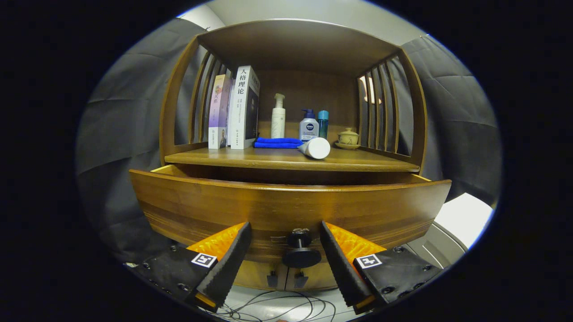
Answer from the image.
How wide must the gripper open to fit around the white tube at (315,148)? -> 4.3 cm
